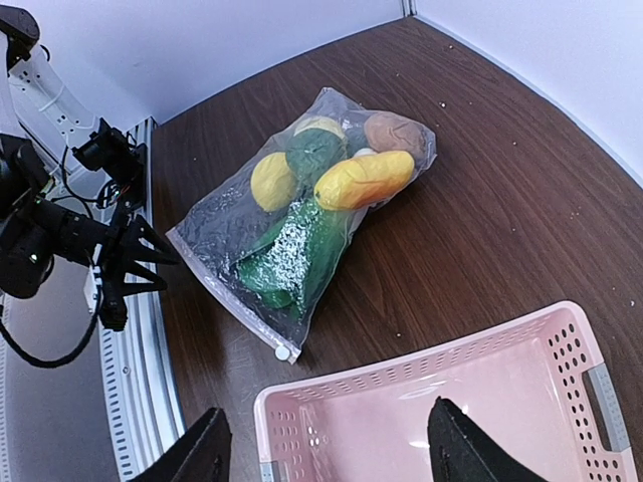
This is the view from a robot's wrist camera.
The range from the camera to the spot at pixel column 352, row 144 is 16.3 in.
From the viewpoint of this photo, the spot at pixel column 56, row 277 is 20.8 in away.
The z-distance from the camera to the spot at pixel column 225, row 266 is 15.5 in.
